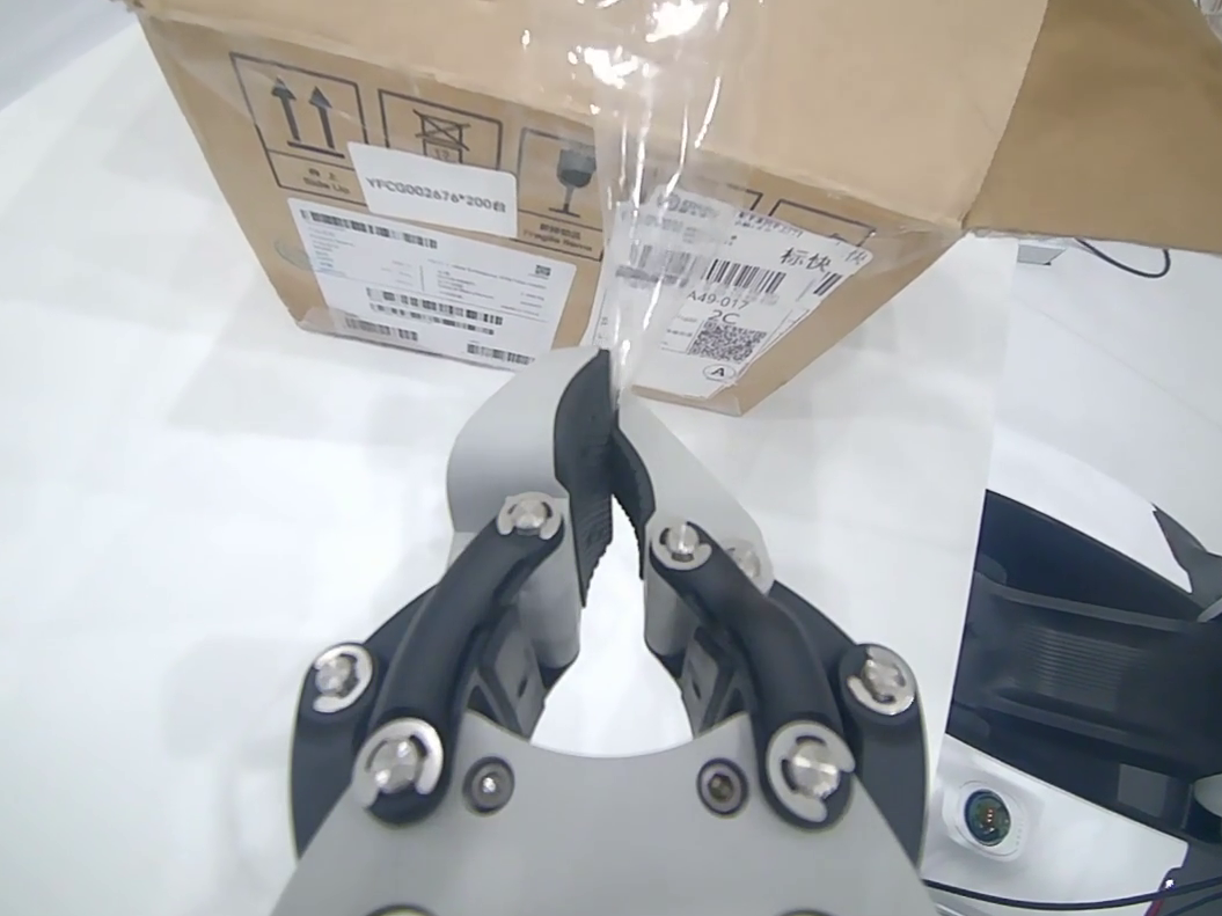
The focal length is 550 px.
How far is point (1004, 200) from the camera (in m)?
0.159
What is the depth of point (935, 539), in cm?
30.8
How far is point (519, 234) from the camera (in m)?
0.191
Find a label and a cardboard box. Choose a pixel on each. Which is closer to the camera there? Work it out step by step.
Label: pixel (415, 287), depth ≈ 22.7 cm
Cardboard box: pixel (977, 45), depth ≈ 14.9 cm
Comparison: 14.9 < 22.7
Closer: cardboard box
